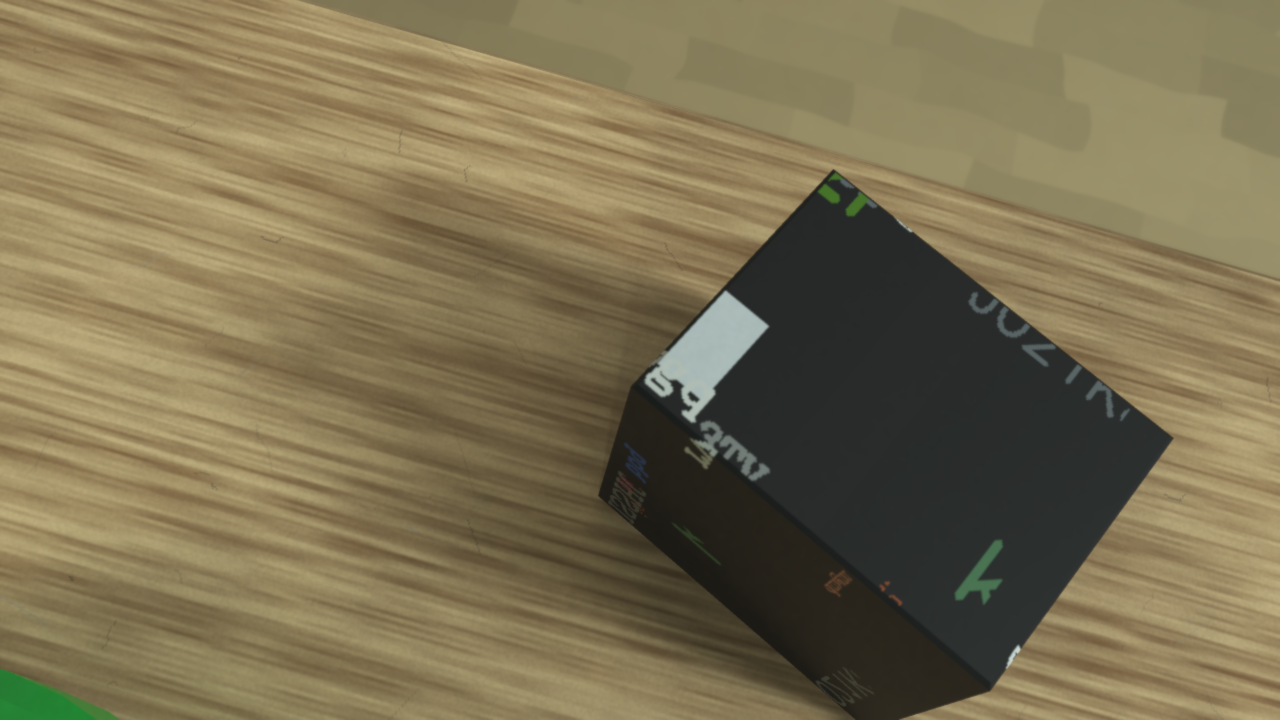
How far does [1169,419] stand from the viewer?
11.19 inches

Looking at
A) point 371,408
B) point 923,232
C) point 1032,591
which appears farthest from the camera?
point 923,232

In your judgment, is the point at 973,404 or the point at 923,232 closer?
the point at 973,404

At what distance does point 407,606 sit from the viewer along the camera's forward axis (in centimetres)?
25.4

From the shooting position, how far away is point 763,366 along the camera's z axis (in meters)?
0.204

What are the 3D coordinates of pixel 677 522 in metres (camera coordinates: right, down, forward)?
(0.007, 0.029, 0.239)

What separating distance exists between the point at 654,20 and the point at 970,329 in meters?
0.978

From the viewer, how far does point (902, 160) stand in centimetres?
112.0

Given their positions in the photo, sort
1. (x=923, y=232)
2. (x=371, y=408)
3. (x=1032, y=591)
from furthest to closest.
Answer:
(x=923, y=232), (x=371, y=408), (x=1032, y=591)

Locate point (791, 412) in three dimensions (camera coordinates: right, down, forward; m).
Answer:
(0.023, 0.008, 0.202)

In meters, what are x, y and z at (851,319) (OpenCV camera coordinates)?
(0.033, -0.006, 0.208)

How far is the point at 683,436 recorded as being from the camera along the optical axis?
20.1 centimetres

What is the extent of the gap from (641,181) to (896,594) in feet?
0.419

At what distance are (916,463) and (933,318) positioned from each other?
24mm

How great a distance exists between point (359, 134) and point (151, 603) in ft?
0.352

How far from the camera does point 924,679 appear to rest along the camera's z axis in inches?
8.17

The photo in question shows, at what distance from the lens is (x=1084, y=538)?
0.655 ft

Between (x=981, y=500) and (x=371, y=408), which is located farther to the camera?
(x=371, y=408)

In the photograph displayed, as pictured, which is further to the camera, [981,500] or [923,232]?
[923,232]

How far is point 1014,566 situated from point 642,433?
61 millimetres

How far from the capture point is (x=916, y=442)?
0.202 m

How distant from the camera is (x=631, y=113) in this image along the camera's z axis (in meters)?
0.296

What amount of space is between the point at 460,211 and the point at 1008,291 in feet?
0.398
